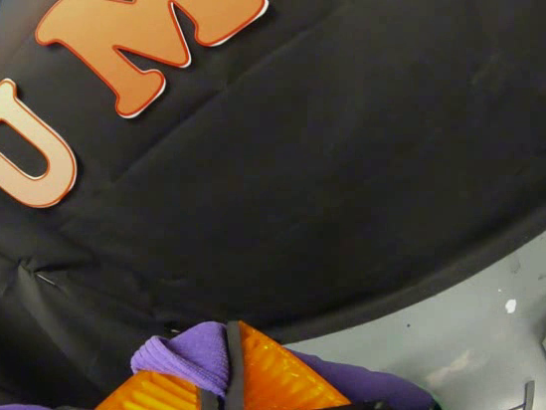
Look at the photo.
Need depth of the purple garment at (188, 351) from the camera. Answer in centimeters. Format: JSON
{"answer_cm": 10.9}

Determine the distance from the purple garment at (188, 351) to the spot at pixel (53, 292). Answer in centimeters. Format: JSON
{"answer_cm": 98.9}

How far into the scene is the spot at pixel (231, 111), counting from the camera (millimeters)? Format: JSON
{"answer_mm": 601}

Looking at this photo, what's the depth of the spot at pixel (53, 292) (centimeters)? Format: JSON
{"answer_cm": 80.4}

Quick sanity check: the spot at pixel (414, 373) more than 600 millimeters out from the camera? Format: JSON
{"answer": true}

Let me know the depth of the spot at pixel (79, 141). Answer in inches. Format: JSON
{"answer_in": 22.9}

